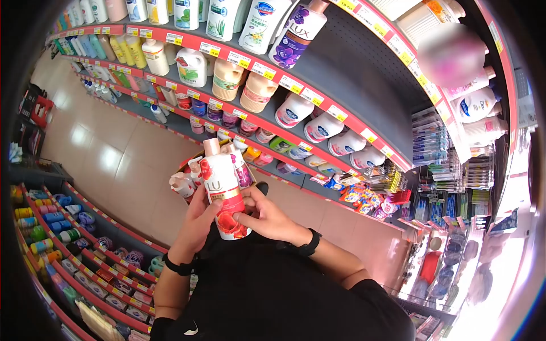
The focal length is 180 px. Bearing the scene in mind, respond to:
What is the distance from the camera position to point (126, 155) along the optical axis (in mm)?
1076

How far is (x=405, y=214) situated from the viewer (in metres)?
1.48

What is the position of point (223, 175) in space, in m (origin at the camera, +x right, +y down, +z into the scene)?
(-0.101, 0.008, 0.325)

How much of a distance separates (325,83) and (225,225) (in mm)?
485

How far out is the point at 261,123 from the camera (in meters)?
0.77

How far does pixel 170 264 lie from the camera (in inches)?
10.87

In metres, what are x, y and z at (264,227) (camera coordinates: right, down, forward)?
(-0.023, 0.109, 0.326)

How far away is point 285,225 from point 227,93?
1.742 feet

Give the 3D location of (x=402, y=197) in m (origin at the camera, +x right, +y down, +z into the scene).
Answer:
(1.190, 0.247, 1.325)

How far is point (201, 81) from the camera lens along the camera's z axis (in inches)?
21.93

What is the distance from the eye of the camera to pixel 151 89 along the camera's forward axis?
711 mm

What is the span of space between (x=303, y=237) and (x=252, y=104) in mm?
536

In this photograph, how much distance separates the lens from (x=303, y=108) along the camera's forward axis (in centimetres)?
57.7

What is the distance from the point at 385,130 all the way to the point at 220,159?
61.0 cm

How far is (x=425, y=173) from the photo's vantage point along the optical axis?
2.851 ft

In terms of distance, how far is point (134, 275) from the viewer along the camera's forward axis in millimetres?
599

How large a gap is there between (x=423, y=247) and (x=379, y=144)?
9.378 feet

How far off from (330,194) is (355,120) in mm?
1160
